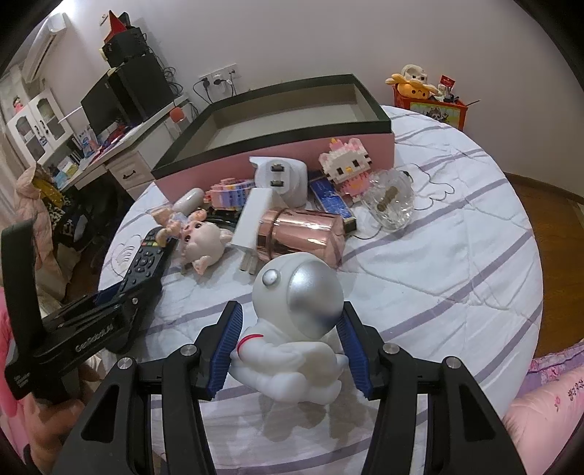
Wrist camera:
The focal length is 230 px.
Q1. Any idea how far the point at (156,113) is from the point at (204,162) (centimetres)? Tell me briefly.
A1. About 104.7 centimetres, straight-line.

Q2. Please tell me whether the pink box at (225,164) or the white spaceman toy at (296,322) is farther from the camera. Tell me briefly.
A2. The pink box is more distant.

Q3. Calculate the distance from the point at (392,361) to the pink box at (225,164). In centimetres, please. Tell me briefly.
A3. That's roughly 22.7 centimetres.

Q4. depth of the point at (204,162)
In centimetres, please. Tell me briefly.
A4. About 22.1 centimetres from the camera.

Q5. Find the distance between the point at (277,309) and the white spaceman toy at (296,322). In centimetres, please. Tell me briefly.
A5. I get 0.9 centimetres.

